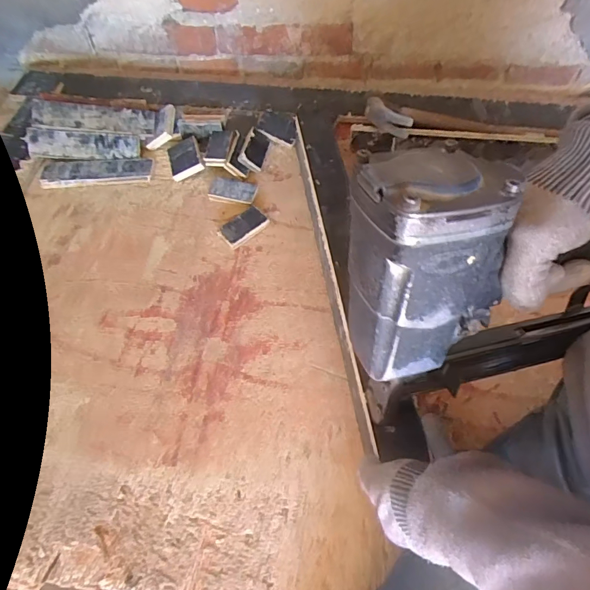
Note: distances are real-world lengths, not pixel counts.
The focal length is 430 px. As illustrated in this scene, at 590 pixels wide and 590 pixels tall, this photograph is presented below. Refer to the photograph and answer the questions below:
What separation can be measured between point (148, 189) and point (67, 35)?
37.4 centimetres

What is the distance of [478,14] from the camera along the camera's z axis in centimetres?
68.5

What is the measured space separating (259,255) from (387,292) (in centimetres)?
34.5

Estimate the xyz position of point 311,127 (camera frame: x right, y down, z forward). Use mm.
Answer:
(23, -239, 611)

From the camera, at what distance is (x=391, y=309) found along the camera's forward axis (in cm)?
25.7

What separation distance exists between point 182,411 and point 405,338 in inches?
11.52

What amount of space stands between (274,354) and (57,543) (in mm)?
279

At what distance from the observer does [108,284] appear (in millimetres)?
553

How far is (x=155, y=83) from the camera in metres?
0.73

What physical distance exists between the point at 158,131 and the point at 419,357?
1.825 ft

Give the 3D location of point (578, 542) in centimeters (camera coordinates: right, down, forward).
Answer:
(15.4, 13.4, 23.2)

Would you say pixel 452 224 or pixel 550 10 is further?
pixel 550 10

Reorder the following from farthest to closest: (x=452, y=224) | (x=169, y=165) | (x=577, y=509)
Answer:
(x=169, y=165) > (x=577, y=509) > (x=452, y=224)

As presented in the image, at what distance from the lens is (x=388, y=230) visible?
21.9cm

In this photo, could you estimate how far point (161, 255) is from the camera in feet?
1.87

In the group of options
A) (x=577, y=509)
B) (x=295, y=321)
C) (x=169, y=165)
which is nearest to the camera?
(x=577, y=509)

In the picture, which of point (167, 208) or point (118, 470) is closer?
point (118, 470)

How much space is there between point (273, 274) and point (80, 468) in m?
0.31

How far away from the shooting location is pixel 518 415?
1.490 ft

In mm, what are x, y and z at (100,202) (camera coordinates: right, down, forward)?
(-283, -134, 622)

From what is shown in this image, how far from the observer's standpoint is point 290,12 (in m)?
0.72

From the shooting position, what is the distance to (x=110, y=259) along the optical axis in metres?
0.58
